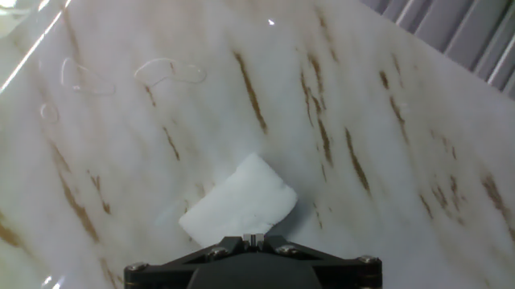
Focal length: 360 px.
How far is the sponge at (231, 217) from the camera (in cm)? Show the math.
Real size ~ 9.7 cm
Edge pixels: (201, 245), (278, 176)
Size in the image = sqrt((278 - 201)**2 + (245 - 176)**2) = 103 px
Depth = focal length * real size / size in the image = 360 * 9.7 / 103 = 33.9 cm
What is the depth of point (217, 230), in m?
0.342
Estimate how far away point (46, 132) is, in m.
0.356
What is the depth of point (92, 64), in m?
0.363
